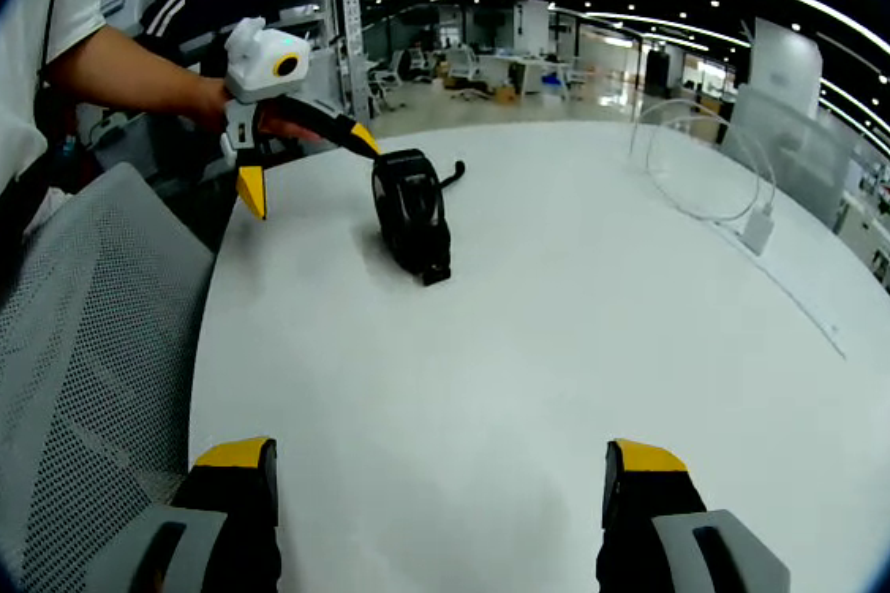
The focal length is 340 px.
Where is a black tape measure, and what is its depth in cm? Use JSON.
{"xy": [408, 187], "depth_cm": 24.0}
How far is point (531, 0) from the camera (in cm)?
391.5
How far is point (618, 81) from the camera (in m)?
4.118
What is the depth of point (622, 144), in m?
0.560
